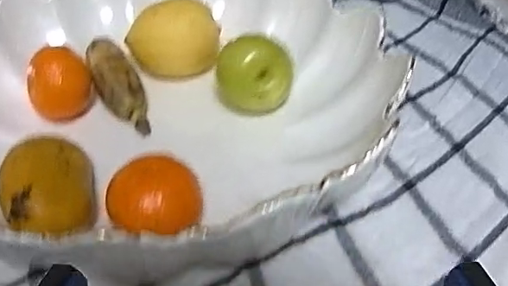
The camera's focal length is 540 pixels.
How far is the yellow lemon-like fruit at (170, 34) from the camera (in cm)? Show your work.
True size ~ 5.6 cm
Opposite edges: (153, 3), (195, 76)
Size in pixels = sqrt((195 - 153)**2 + (76 - 3)**2) = 84 px
Depth = focal length * true size / size in pixels = 540 * 5.6 / 84 = 36.0 cm
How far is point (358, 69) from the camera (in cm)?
31.7
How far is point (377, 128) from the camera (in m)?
0.251
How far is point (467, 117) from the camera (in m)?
0.349
